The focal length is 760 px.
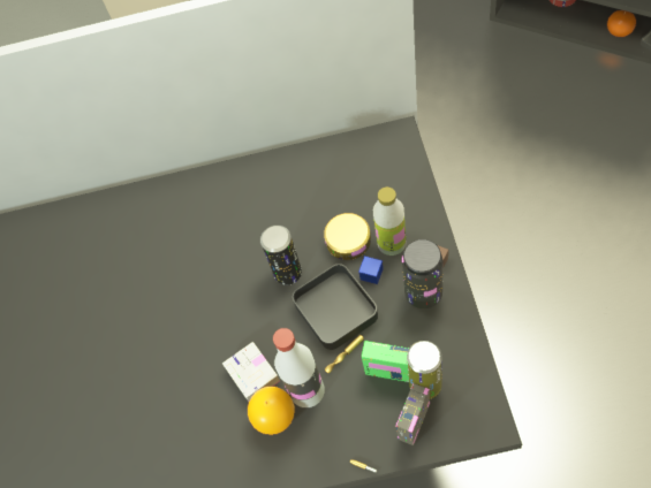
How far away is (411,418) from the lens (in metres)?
1.17

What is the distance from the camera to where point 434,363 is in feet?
3.78

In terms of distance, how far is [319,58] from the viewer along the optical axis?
1391mm

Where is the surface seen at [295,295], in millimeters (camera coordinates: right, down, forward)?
(-54, 92, 1366)

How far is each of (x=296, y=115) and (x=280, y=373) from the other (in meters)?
0.57

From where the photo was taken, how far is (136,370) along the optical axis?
4.450 feet

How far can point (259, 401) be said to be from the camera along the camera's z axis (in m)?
1.23

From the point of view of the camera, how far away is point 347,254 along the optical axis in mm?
1391

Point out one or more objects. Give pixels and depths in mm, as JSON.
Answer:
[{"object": "jar", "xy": [423, 273], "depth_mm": 1227}, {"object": "bottle", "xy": [297, 370], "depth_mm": 1151}, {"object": "block", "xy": [371, 269], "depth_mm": 1358}]

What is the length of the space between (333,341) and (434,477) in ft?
2.17

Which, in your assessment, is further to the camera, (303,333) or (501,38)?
(501,38)

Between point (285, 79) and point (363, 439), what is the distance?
665mm

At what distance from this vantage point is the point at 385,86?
1491 millimetres

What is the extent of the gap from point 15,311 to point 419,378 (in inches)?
31.21

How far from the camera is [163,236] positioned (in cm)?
149.1

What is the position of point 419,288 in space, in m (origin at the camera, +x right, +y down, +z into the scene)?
(0.157, 0.074, 1.270)

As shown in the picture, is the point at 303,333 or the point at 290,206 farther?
the point at 290,206
